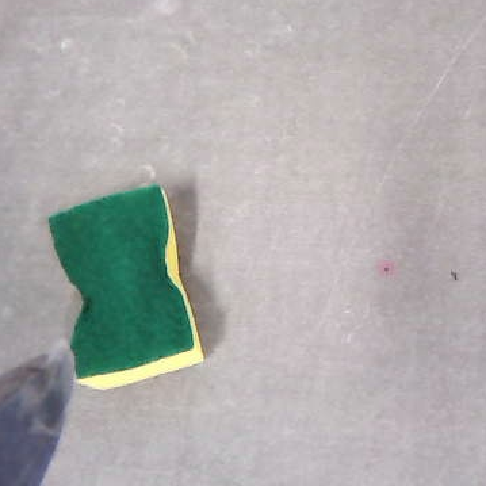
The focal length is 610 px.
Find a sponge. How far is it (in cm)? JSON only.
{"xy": [115, 241], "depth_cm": 33.9}
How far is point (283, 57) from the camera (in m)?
0.40
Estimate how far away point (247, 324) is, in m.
0.35
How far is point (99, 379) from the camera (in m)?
0.32
